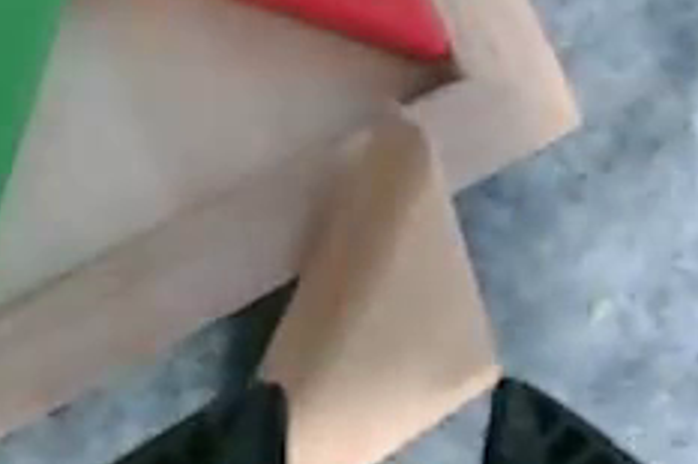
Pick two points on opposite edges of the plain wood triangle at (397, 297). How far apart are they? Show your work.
Physical span: about 2.0 cm
Opposite edges: (277, 336), (472, 274)
Span in pixels = sqrt((472 - 277)^2 + (336 - 274)^2) = 205 px
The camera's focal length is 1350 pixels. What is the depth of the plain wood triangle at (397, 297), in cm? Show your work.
Distance = focal length * physical span / span in pixels = 1350 * 2.0 / 205 = 13.2 cm
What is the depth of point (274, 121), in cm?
12.9
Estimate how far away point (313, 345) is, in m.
0.12
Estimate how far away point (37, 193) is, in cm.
12.3
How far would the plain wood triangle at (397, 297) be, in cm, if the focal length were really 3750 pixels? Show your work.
Distance = focal length * physical span / span in pixels = 3750 * 2.0 / 205 = 36.6 cm
